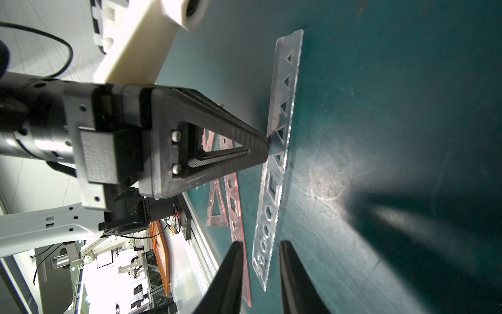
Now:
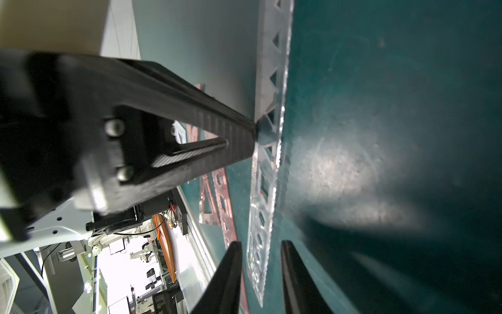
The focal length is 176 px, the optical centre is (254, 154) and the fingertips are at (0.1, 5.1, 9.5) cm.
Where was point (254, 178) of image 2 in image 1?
[263, 180]
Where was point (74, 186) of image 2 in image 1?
[141, 176]
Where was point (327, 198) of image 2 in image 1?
[319, 191]
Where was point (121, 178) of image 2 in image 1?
[174, 172]
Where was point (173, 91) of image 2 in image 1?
[215, 113]
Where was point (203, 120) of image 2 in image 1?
[234, 134]
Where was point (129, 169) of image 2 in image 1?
[179, 166]
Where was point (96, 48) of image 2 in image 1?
[153, 78]
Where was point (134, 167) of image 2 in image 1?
[181, 165]
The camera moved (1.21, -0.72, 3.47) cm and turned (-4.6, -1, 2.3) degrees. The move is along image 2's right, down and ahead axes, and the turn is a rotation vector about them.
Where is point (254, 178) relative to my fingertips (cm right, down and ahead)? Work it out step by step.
Match in image 1: (263, 180)
Lens distortion: small
Corrected for the turn = (263, 180) rotated by (4.6, 1, -2.3) degrees = (267, 165)
Shift in x = 267 - 254 = 13 px
Pixels from centre = 267 - 254 = 13 px
Depth = (focal length * move right - pixels from centre * move ahead) / shift = (176 * 1.21 - 13 * 3.47) / 13 = (212.96 - 45.11) / 13 = 167.85 / 13 = 12.9 cm
Right of the camera: about 0.0 cm
Down from the camera: about 1.6 cm
From the fingertips = (right, down, depth) - fingertips = (0.0, 1.6, 12.9) - (0.1, 5.1, 9.5) = (-0.1, -3.5, 3.4) cm
Is that point where the fingertips would close? no
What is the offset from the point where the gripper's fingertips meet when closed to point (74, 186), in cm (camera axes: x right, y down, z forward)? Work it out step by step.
Match in image 1: (141, 176)
Lens distortion: small
Corrected for the turn = (141, 176) rotated by (4.6, 1, -2.3) degrees = (147, 166)
Shift in x = 147 - 74 = 73 px
Pixels from centre = 147 - 254 = -107 px
Depth = (focal length * move right - pixels from centre * move ahead) / shift = (176 * 1.21 - (-107) * 3.47) / 73 = (212.96 - (-371.29)) / 73 = 584.25 / 73 = 8.0 cm
Right of the camera = (x - centre x) * depth / focal length = (74 - 254) * 8.0 / 176 = -8.2 cm
Down from the camera = (y - centre y) * depth / focal length = (186 - 154) * 8.0 / 176 = 1.5 cm
From the fingertips = (right, down, depth) - fingertips = (-8.2, 1.5, 8.0) - (0.1, 5.1, 9.5) = (-8.3, -3.6, -1.5) cm
Is that point where the fingertips would close? no
